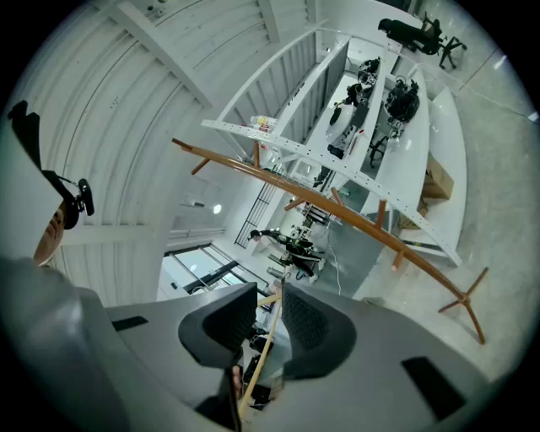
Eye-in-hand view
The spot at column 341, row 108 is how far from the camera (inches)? 30.3 inches
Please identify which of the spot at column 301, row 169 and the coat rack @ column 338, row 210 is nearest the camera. The coat rack @ column 338, row 210
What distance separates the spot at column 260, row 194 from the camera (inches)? 245.4 inches
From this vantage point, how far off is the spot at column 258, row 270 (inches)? 219.5 inches
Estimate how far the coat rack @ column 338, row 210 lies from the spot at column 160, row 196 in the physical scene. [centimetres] 201.9 centimetres
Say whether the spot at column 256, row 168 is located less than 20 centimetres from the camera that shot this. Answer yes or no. No
